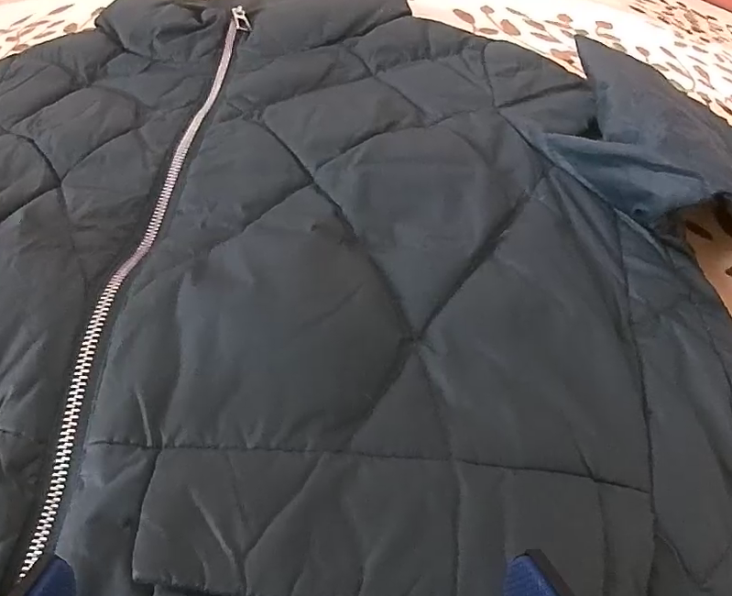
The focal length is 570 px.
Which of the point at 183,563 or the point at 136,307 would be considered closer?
the point at 183,563

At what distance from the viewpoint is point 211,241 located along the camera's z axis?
22.7 cm

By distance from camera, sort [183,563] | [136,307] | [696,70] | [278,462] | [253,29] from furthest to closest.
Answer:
[696,70]
[253,29]
[136,307]
[278,462]
[183,563]

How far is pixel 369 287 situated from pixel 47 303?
121mm

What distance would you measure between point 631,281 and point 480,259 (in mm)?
71

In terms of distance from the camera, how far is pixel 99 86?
332mm

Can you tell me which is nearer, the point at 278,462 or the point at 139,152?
the point at 278,462

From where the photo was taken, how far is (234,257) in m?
0.216

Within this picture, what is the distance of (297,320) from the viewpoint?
0.194 meters

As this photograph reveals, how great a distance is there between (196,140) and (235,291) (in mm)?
124

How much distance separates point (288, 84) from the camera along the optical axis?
0.331m

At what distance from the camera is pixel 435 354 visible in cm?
19.0

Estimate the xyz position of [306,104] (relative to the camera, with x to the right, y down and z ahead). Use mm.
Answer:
(-31, -111, 311)

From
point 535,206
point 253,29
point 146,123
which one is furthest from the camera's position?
point 253,29

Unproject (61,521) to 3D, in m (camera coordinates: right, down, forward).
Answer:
(-0.091, 0.065, 0.143)

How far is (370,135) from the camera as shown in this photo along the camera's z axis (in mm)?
287

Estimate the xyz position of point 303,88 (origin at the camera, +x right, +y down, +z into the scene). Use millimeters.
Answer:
(-34, -128, 327)

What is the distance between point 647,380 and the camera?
194 millimetres

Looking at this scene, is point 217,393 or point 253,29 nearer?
point 217,393

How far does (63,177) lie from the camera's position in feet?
0.858

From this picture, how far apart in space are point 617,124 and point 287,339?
20.4cm

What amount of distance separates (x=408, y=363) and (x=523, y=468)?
0.051m

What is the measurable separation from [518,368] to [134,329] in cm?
13.3
